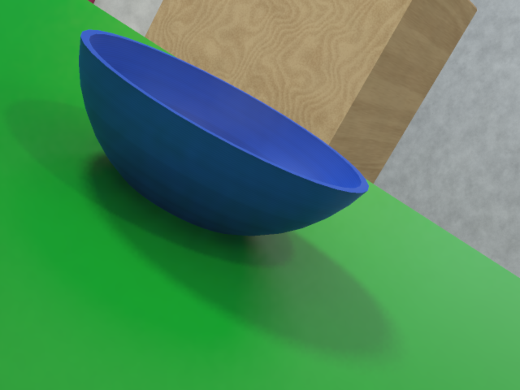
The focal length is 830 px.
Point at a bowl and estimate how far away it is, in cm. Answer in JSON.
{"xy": [200, 158], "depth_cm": 23.9}
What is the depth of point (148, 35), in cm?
151.1
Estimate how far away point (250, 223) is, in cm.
26.1
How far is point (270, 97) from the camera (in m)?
1.409
